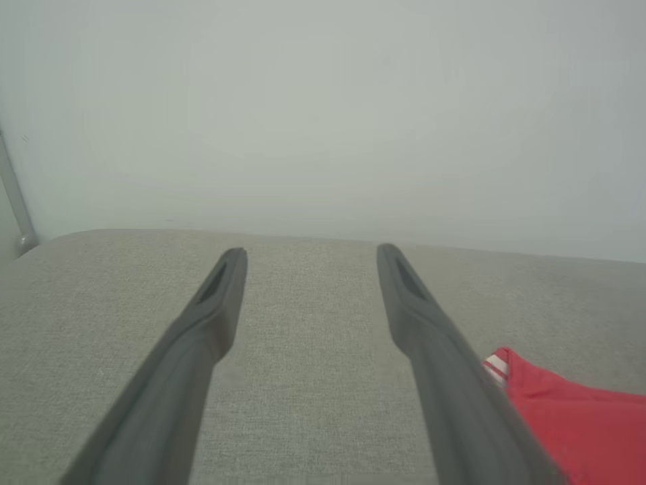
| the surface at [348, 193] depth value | 64.4 centimeters |
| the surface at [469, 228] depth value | 69.1 centimeters |
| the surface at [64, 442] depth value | 21.6 centimeters |
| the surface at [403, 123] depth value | 58.2 centimeters |
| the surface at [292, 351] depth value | 29.9 centimeters |
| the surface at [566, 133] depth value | 60.1 centimeters |
